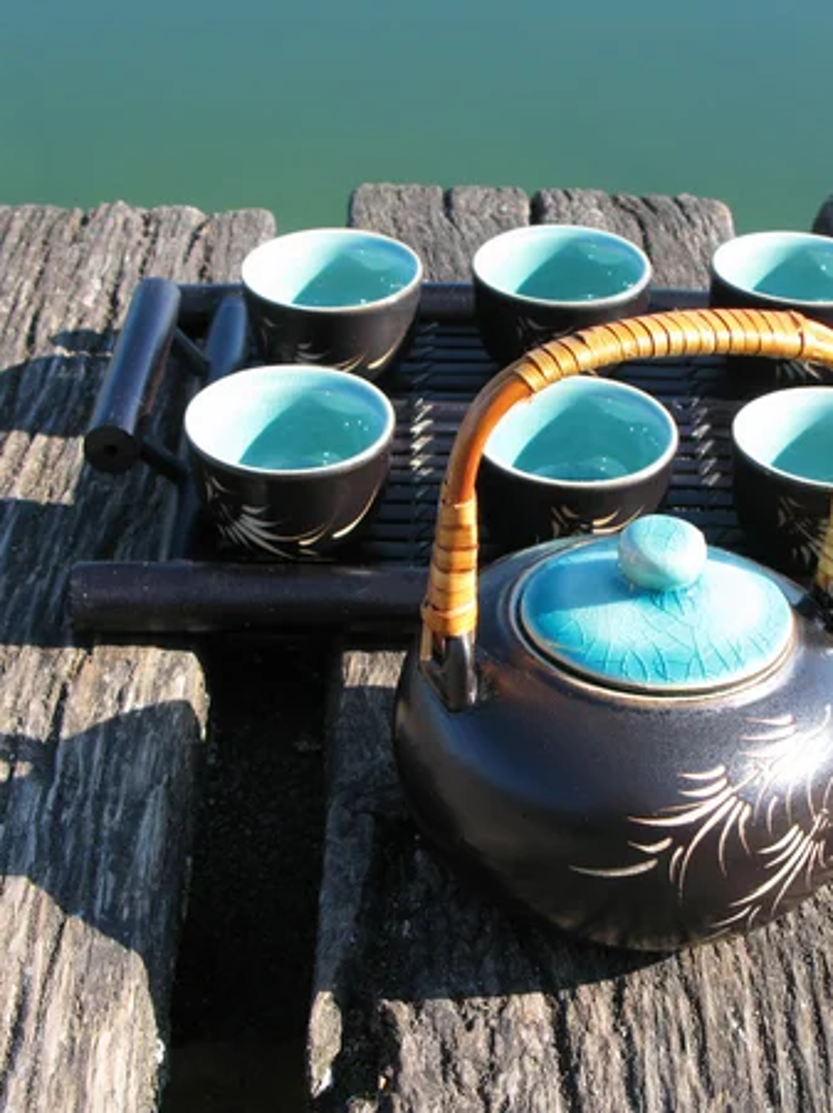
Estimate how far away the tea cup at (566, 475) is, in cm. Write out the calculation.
Edge pixels: (480, 463), (673, 463)
Actual span ≈ 6.7 cm
Span in the image = 673 − 480 = 193 px
Focal length ≈ 1410 px
Depth = focal length × actual span ÷ span in the image = 1410 × 6.7 ÷ 193 = 48.9 cm
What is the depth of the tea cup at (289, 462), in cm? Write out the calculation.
Edge pixels: (183, 455), (391, 455)
Actual span ≈ 7.2 cm
Span in the image = 391 − 183 = 208 px
Depth = focal length × actual span ÷ span in the image = 1410 × 7.2 ÷ 208 = 48.8 cm
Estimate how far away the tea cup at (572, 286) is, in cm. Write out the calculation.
Edge pixels: (475, 317), (644, 252)
Actual span ≈ 7.6 cm
Span in the image = √((644 − 475)² + (317 − 252)²) = 181 px
Depth = focal length × actual span ÷ span in the image = 1410 × 7.6 ÷ 181 = 59.2 cm
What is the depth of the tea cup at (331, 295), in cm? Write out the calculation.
Edge pixels: (240, 279), (423, 279)
Actual span ≈ 7.4 cm
Span in the image = 423 − 240 = 183 px
Depth = focal length × actual span ÷ span in the image = 1410 × 7.4 ÷ 183 = 57.0 cm
